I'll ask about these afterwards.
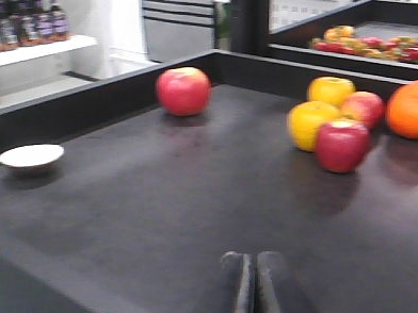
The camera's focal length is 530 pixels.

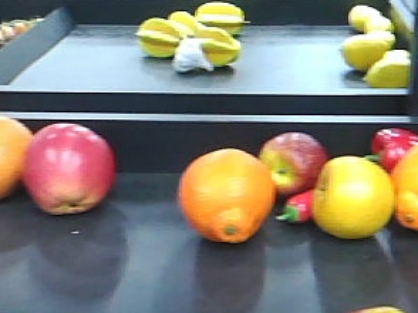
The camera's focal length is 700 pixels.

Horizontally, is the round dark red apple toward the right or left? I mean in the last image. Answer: left
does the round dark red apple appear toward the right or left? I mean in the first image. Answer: right
